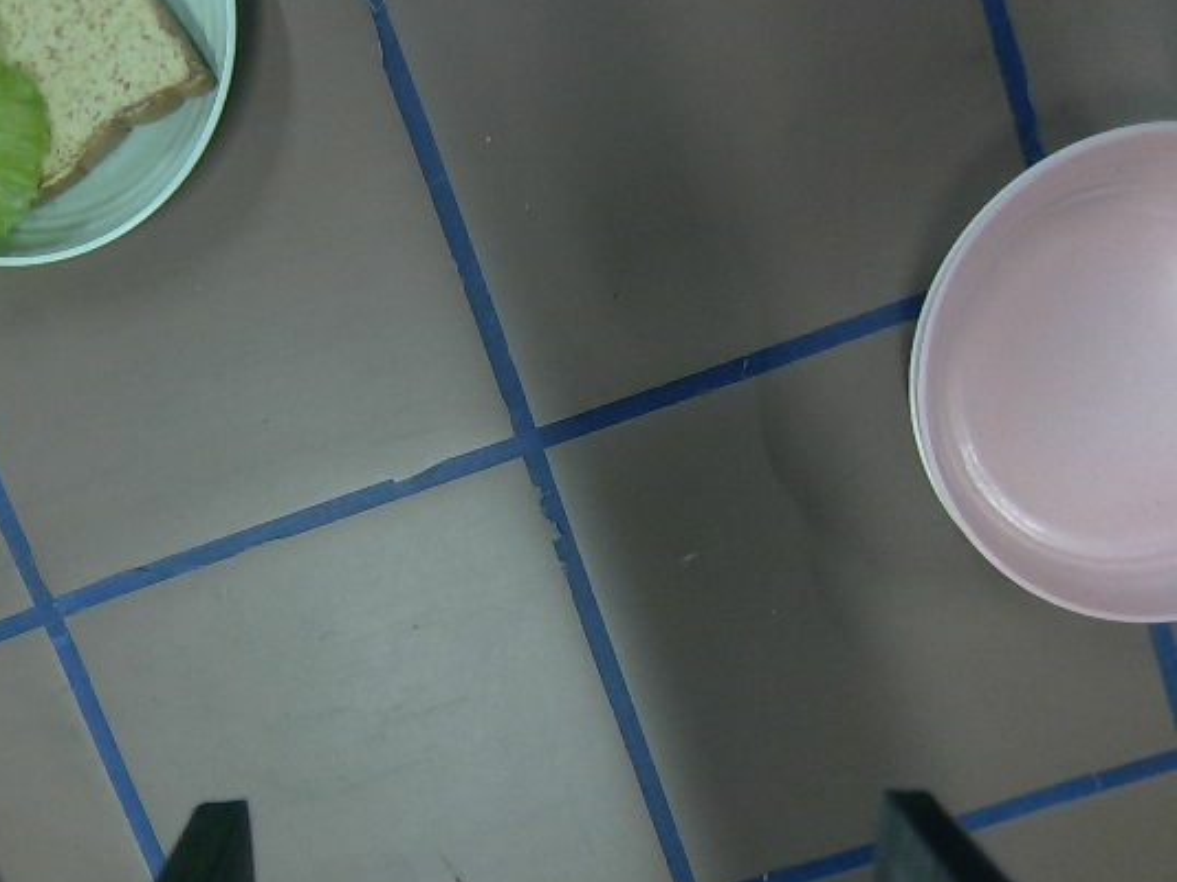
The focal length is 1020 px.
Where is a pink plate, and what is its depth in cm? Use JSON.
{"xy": [1041, 388], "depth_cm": 43.5}
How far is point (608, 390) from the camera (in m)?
0.46
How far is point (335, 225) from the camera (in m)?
0.45
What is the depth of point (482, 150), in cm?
44.0
